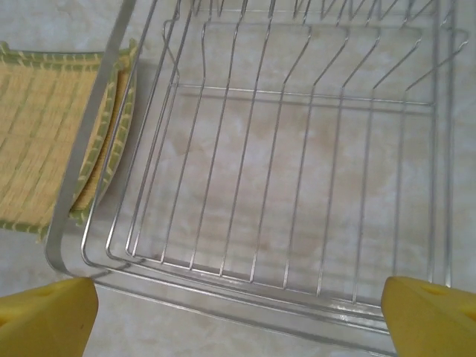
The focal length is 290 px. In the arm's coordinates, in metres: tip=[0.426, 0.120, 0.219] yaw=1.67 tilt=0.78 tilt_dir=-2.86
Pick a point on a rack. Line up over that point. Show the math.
Rack: at (280, 186)
Going straight down, the gripper lands at: (276, 281)
Gap right in the picture ≈ 0.008 m
Gap up in the picture ≈ 0.097 m
Picture right, in the arm's axes = (cos(yaw), sin(yaw)) = (cos(1.67), sin(1.67)) = (-0.099, 0.995)
Picture up, in the arm's axes = (-sin(yaw), cos(yaw)) = (-0.995, -0.099)
Move = gap right * picture right + gap up * picture up = 0.008 * (-0.099, 0.995) + 0.097 * (-0.995, -0.099) = (-0.097, -0.002) m
Goal = tip + move = (0.426, 0.120) + (-0.097, -0.002) = (0.329, 0.118) m
Distance to move = sqrt((-0.097)^2 + (-0.002)^2) = 0.097 m
Already lined up (within 0.02 m)? 0.097 >= 0.02, so no
